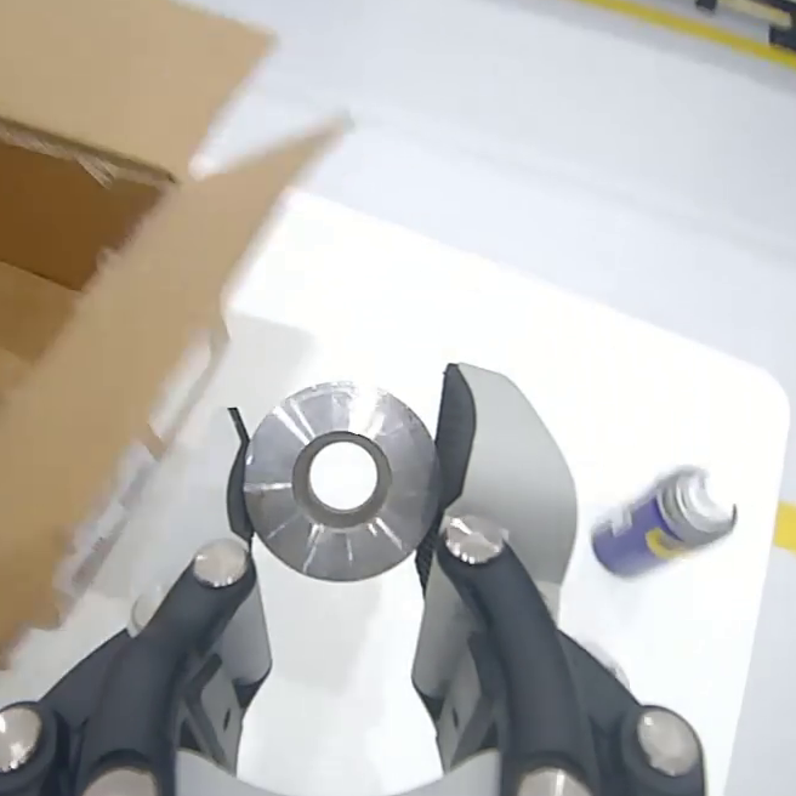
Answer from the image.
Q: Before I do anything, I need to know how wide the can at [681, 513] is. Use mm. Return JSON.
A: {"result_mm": 36}
